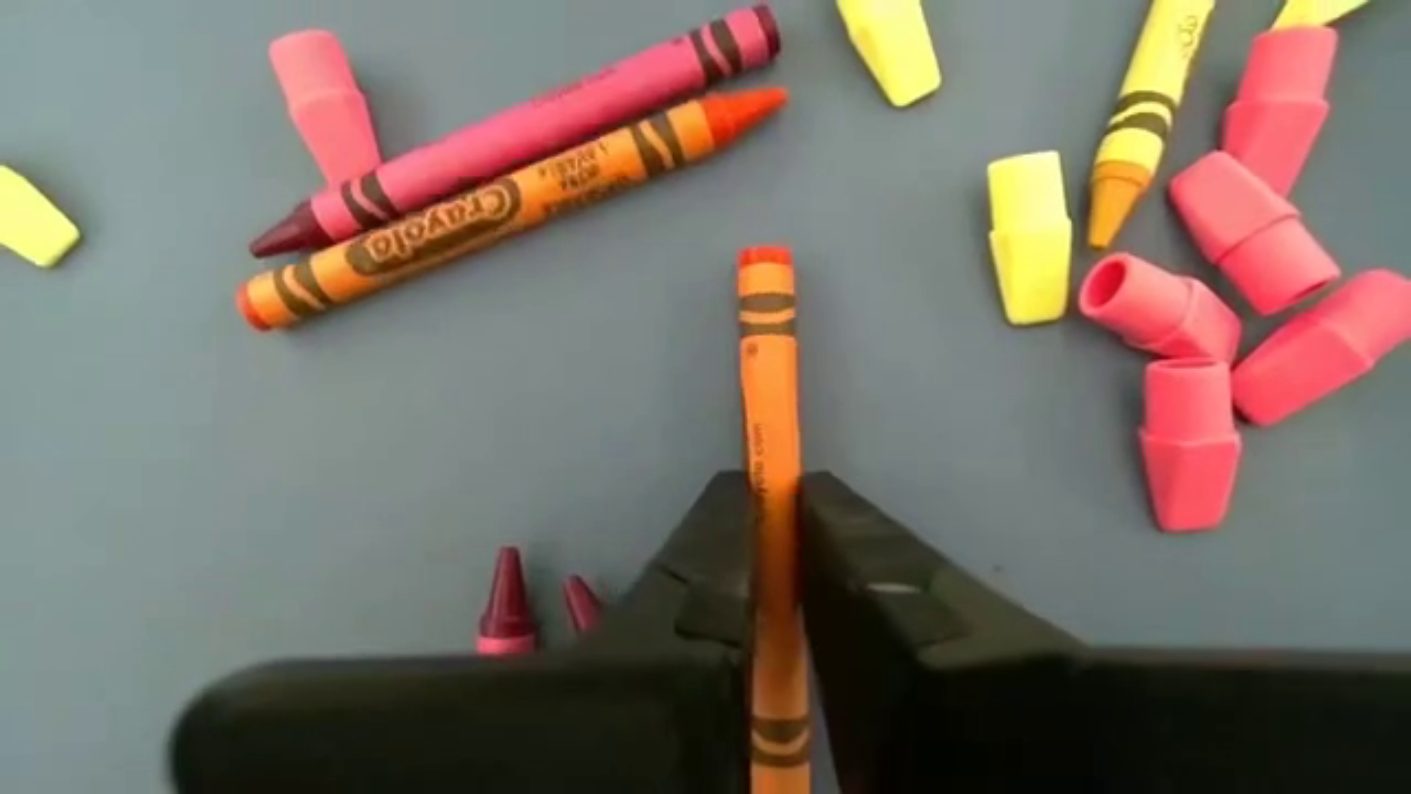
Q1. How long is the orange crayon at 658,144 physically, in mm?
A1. 88 mm

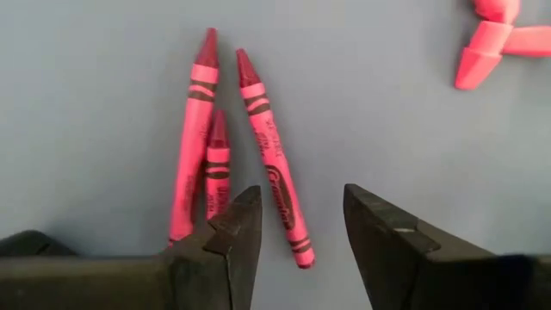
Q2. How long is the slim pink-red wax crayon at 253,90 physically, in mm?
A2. 91 mm

